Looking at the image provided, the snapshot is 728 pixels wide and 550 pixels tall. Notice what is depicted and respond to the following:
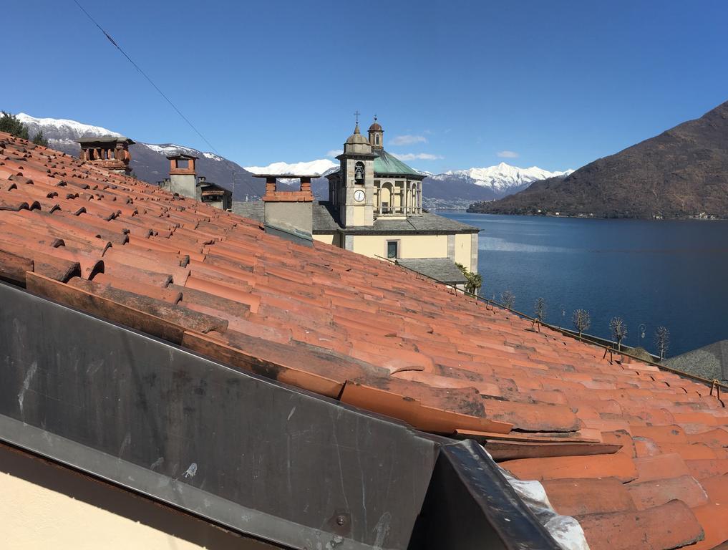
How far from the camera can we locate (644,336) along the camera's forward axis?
4444 cm

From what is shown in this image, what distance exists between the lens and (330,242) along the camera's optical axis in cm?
4000

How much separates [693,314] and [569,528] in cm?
6244

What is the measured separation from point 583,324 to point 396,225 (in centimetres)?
1656

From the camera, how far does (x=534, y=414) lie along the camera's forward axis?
2598mm

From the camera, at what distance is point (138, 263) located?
2777 mm

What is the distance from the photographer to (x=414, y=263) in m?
38.0

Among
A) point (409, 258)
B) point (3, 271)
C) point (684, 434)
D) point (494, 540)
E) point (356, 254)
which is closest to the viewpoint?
point (494, 540)

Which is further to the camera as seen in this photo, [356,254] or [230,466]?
[356,254]

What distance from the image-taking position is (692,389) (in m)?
5.46

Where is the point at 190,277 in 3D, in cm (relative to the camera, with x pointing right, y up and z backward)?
(-104, -2, -298)

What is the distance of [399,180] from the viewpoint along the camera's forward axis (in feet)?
159

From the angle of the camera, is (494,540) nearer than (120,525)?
Yes

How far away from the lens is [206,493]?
1700mm

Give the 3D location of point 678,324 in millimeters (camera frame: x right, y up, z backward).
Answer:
(31211, -4859, -49219)

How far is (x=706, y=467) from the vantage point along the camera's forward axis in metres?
3.05

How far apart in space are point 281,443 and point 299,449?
0.07m

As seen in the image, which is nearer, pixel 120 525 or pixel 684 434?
pixel 120 525

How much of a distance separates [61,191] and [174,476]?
362 cm

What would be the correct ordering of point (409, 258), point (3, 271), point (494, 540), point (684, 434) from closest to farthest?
1. point (494, 540)
2. point (3, 271)
3. point (684, 434)
4. point (409, 258)

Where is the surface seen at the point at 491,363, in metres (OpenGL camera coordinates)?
(0.93, -0.65, -3.64)

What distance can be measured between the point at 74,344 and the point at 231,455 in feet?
2.09

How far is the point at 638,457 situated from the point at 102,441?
2.76 metres
